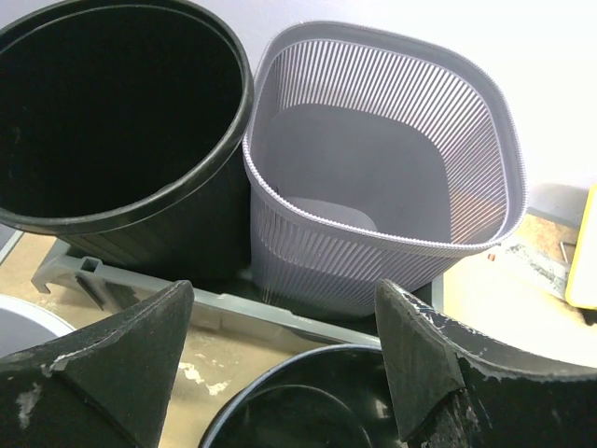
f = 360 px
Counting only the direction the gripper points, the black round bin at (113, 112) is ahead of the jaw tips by 284 millimeters.
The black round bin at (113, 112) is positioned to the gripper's left.
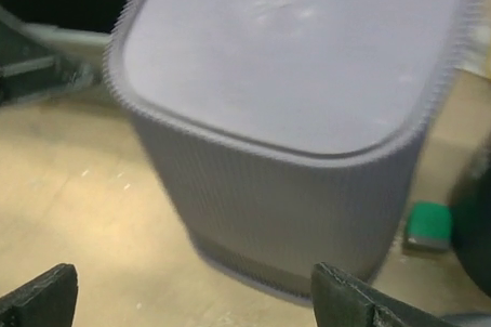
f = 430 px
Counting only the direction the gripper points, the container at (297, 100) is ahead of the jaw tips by 112 millimeters.
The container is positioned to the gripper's right.
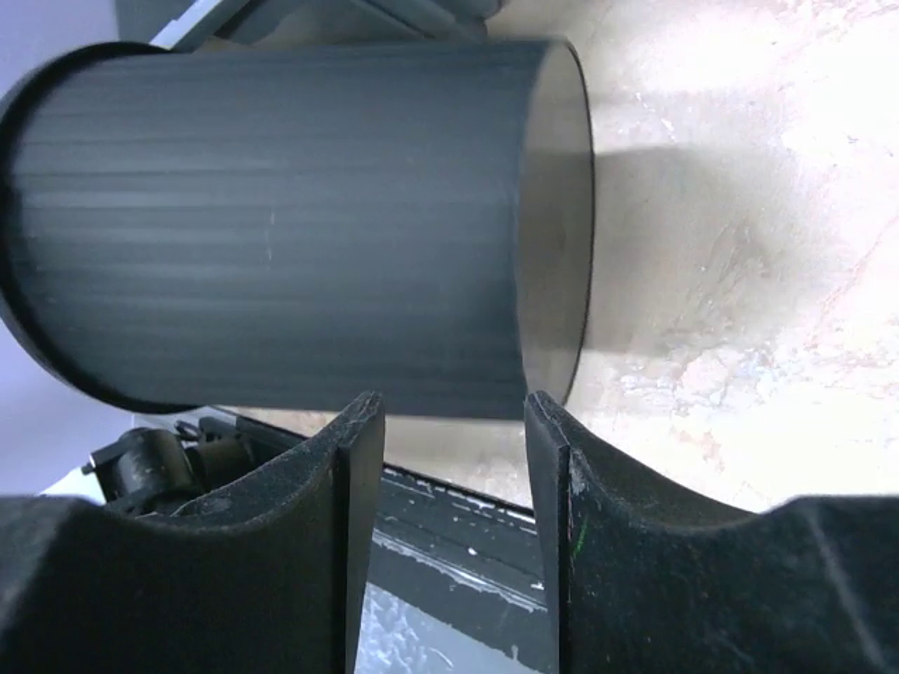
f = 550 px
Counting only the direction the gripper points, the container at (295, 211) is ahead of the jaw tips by 90 millimeters.
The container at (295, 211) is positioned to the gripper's left.
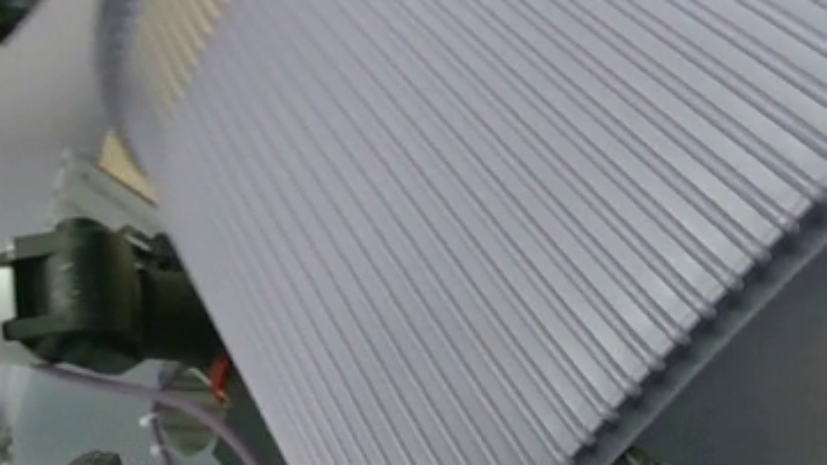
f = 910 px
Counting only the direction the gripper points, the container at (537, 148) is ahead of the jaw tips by 43 millimeters.
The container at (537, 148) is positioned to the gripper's right.
